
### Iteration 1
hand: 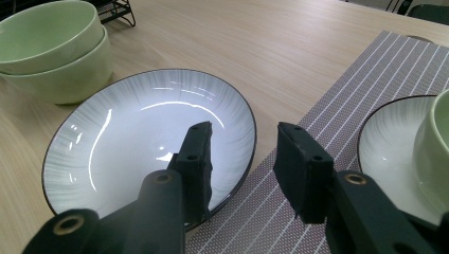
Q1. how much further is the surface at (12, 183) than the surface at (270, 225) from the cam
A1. It's 40 millimetres farther away.

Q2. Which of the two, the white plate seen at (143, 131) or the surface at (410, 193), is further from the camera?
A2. The white plate seen at (143, 131) lies farther out.

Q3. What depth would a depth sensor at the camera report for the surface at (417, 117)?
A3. It's about 220 millimetres away.

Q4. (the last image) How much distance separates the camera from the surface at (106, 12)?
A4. About 440 millimetres.

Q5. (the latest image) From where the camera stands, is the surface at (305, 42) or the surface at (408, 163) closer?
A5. Closer: the surface at (408, 163)


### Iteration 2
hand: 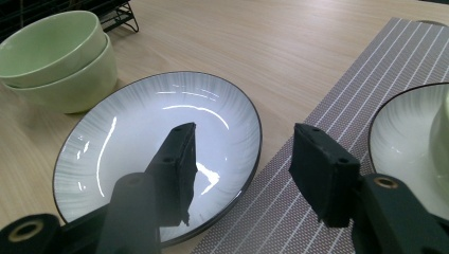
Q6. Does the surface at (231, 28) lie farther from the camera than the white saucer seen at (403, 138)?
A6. Yes.

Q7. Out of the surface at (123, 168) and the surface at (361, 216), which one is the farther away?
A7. The more distant is the surface at (123, 168).


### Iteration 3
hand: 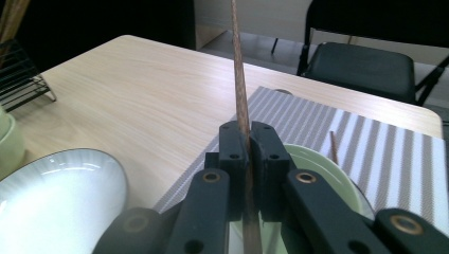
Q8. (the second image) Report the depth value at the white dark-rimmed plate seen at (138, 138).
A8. I'd say 237 millimetres.


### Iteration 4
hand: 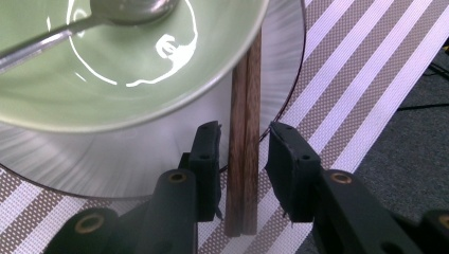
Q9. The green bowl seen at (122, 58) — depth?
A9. About 124 millimetres from the camera.

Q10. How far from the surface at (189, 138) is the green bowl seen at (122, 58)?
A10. Just about 56 millimetres.

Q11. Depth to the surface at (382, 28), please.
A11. Maybe 162 millimetres.

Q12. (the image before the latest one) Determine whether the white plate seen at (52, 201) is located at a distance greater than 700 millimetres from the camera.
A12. No.

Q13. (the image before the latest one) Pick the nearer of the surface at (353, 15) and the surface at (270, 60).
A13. The surface at (353, 15) sits closer.

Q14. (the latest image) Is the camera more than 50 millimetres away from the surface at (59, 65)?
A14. Yes.

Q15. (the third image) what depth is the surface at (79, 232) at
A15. 256 millimetres or so.

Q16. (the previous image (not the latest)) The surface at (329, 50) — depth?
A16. Estimated at 1026 millimetres.

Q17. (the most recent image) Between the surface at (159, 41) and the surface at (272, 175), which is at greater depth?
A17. The surface at (159, 41), I'd say.

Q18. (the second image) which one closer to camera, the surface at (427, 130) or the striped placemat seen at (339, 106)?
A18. The surface at (427, 130) is closer.

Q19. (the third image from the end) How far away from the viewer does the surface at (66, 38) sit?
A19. The depth is 303 millimetres.

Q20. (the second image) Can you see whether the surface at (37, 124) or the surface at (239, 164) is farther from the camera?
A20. The surface at (37, 124), I'd say.

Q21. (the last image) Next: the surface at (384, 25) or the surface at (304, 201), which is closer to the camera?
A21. The surface at (304, 201), by the look of it.

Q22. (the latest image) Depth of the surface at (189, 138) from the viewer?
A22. Close to 131 millimetres.

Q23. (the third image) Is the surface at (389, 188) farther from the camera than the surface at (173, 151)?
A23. No.

